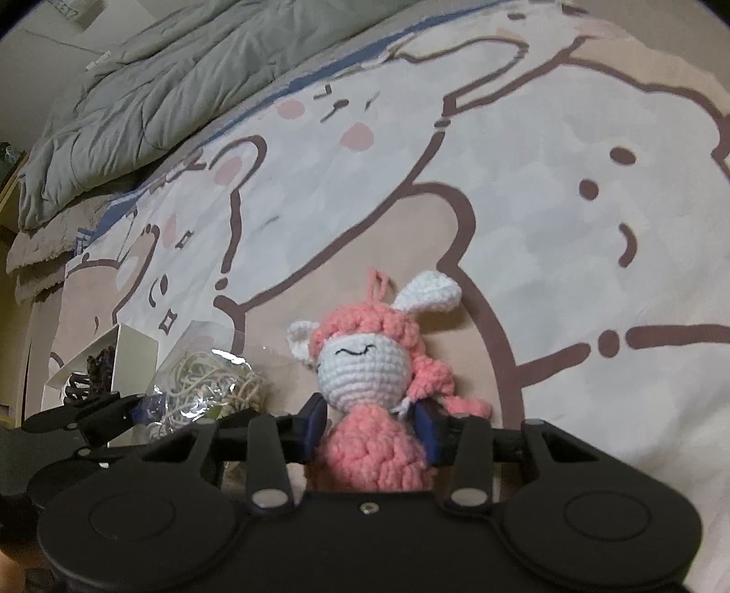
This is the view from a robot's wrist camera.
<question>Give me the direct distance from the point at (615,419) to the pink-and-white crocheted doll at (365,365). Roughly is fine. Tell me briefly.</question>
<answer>Looks like 119mm.</answer>
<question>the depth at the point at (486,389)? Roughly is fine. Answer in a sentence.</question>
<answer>The camera is 159mm from the point at (486,389).</answer>
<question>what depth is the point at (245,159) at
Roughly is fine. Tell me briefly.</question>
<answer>Around 335mm.</answer>
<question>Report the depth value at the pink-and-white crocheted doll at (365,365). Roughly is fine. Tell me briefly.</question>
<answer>Close to 123mm.</answer>
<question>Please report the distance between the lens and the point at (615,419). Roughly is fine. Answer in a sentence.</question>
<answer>I'd estimate 123mm.</answer>
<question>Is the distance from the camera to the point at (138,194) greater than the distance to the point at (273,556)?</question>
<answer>yes</answer>
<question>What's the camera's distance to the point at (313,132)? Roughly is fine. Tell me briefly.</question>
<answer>Close to 304mm.</answer>
